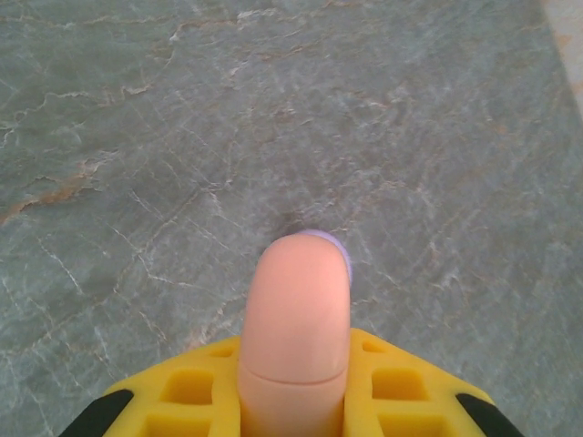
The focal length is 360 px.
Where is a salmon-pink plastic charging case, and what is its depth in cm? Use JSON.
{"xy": [292, 369], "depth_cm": 5.8}
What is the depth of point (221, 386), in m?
0.06
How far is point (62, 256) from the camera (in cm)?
16.1
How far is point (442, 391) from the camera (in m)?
0.06
